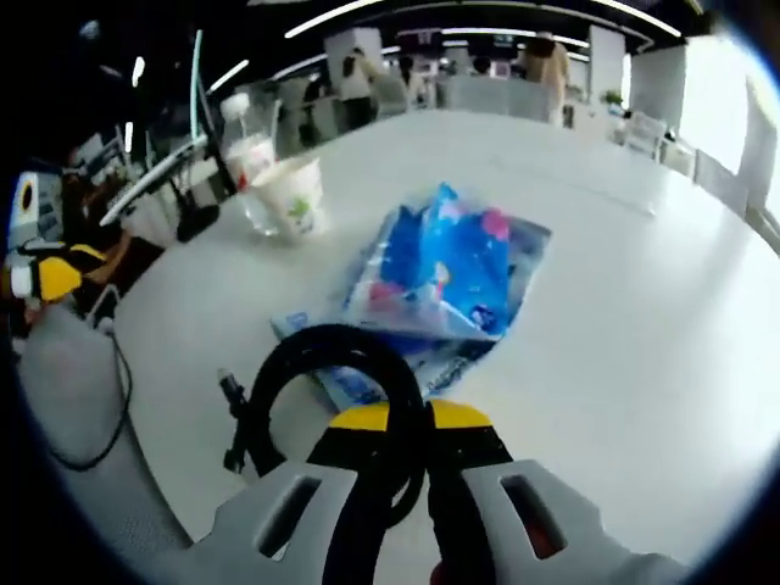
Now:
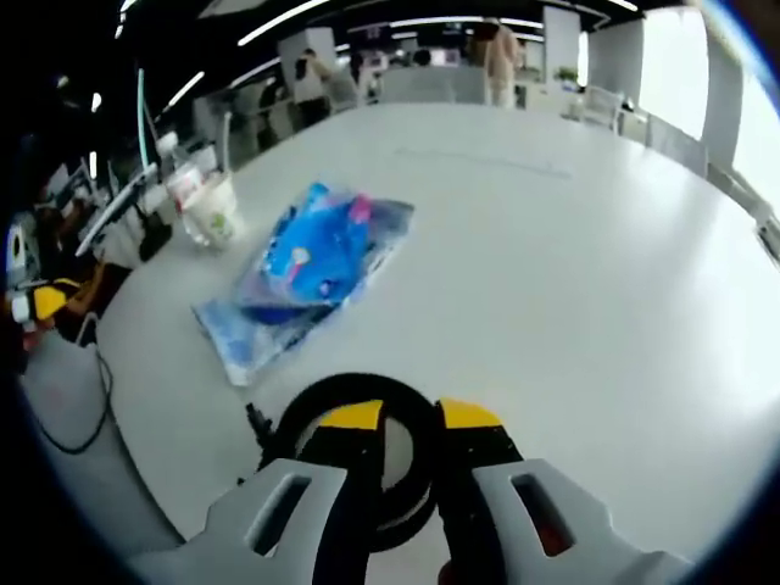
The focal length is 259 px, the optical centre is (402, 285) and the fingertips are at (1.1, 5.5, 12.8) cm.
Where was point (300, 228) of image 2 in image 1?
[434, 236]
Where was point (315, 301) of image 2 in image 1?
[471, 333]
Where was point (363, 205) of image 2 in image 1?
[499, 221]
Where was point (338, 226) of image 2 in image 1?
[474, 240]
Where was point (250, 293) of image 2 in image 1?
[368, 312]
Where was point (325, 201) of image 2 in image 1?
[453, 208]
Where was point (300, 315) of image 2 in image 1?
[440, 346]
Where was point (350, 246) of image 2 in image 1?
[494, 268]
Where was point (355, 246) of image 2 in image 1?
[500, 269]
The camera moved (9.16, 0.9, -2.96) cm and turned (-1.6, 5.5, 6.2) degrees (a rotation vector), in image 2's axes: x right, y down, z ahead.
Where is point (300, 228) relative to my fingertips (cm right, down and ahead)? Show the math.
In image 1: (434, 236)
Lens distortion: too large to triangulate
Estimated depth ≈ 21.3 cm
Right of the camera ≈ -9.1 cm
Down from the camera ≈ -5.1 cm
Offset = (right, down, depth) − fingertips = (-9.1, -5.1, 21.3) − (1.1, 5.5, 12.8) = (-10.2, -10.6, 8.5) cm
If I closed now, would that point be between the fingertips? no
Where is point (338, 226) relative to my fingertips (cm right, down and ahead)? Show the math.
In image 1: (474, 240)
Lens distortion: small
Corrected for the turn = (474, 240) rotated by (1.6, -5.5, -6.2) degrees = (443, 227)
Parallax in x = 443 − 338 = 105 px
Pixels from centre = 443 − 402 = 41 px
Depth = (focal length × move right − pixels from centre × move ahead) ÷ parallax = (259 × 9.16 − 41 × (-2.96)) ÷ 105 = (2372.44 − (-121.36)) ÷ 105 = 2493.8 ÷ 105 = 23.8 cm
Right of the camera ≈ -6.2 cm
Down from the camera ≈ -5.7 cm
Offset = (right, down, depth) − fingertips = (-6.2, -5.7, 23.8) − (1.1, 5.5, 12.8) = (-7.3, -11.2, 11.0) cm
If I closed now, would that point be between the fingertips? no
